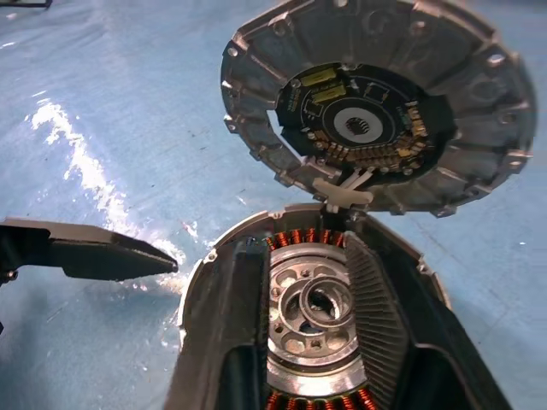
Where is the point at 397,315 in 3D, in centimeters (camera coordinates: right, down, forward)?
(2.4, 2.1, 6.4)

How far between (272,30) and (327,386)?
0.11m

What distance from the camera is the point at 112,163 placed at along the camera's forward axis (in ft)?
0.79

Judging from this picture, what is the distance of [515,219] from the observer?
18.3 centimetres

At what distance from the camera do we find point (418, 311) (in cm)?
6.4

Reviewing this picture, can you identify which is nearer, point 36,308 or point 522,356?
point 522,356

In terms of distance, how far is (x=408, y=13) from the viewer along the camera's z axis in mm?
68

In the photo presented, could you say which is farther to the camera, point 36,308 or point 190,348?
point 36,308

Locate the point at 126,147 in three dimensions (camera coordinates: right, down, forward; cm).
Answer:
(-10.8, -4.5, 25.2)

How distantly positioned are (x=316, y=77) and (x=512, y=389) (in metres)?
0.14

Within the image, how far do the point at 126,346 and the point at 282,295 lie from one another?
0.08 metres

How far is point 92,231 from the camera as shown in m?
0.15

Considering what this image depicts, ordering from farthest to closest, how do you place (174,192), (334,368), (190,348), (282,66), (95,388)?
(174,192), (95,388), (334,368), (282,66), (190,348)

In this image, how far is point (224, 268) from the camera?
75mm

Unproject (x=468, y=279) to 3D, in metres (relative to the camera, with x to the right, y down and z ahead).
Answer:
(0.097, 0.035, 0.163)

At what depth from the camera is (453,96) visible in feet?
0.26

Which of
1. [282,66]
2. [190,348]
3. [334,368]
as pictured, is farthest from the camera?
[334,368]

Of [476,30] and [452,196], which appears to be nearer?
[476,30]

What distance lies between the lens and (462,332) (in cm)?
6.2

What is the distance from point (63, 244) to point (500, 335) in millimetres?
190

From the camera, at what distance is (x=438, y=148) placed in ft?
0.32

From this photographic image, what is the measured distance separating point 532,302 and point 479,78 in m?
0.13

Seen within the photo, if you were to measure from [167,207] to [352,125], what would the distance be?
0.14m
